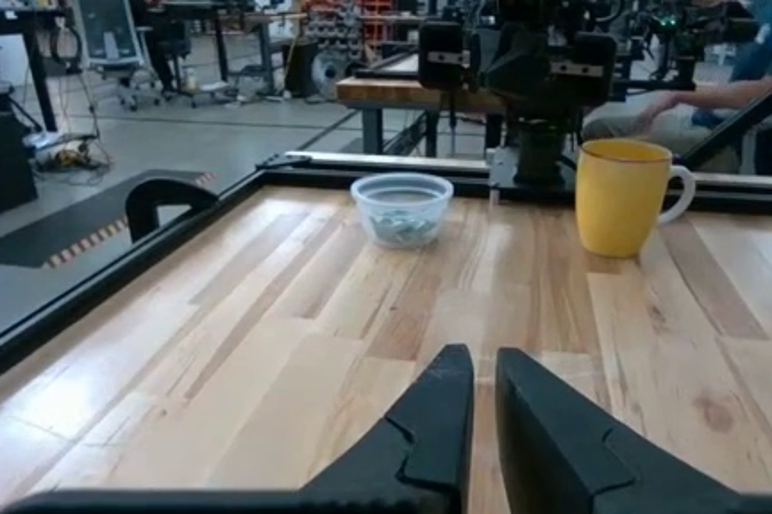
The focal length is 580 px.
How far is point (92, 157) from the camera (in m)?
3.61
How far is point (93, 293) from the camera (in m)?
0.48
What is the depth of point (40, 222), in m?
2.94
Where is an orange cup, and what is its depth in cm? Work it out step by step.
Pixel: (622, 197)
Edges: (634, 140), (634, 256)
Span in the image = 256 − 140 = 116 px
True span ≈ 11.8 cm
Distance = focal length × true span ÷ span in the image = 580 × 11.8 ÷ 116 = 59.0 cm
